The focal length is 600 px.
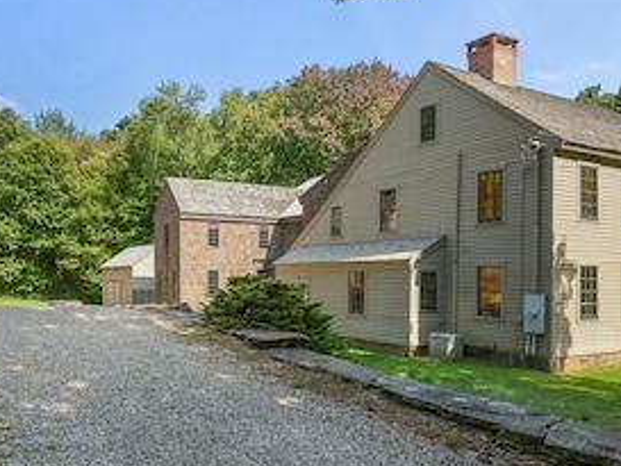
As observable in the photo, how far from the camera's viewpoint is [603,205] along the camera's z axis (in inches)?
631

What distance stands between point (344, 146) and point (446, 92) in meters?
19.2

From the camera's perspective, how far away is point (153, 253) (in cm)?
3238

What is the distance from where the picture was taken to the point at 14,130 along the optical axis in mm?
37007

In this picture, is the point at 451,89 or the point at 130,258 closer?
the point at 451,89

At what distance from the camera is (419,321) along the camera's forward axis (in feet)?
55.4

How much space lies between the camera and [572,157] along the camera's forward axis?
15.3 metres

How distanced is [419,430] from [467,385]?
5.86 m

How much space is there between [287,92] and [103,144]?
2127 centimetres

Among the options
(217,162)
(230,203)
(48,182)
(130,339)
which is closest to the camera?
(130,339)

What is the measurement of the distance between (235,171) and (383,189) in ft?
73.1

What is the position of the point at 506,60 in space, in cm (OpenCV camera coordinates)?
(577, -510, 1931)

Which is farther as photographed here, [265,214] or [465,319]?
[265,214]

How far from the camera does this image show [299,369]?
8.70 meters

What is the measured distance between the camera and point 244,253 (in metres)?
29.3

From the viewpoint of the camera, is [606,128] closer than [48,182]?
Yes

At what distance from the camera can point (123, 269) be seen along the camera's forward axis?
1274 inches

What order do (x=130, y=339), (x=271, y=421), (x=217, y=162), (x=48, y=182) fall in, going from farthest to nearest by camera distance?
(x=217, y=162) → (x=48, y=182) → (x=130, y=339) → (x=271, y=421)

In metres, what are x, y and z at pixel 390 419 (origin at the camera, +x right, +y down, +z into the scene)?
(0.84, 2.07, 6.52)

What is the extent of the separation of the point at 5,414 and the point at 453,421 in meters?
4.66

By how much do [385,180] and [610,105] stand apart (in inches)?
1037

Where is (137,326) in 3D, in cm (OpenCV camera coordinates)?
(-374, 203, 1238)

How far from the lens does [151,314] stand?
1520cm
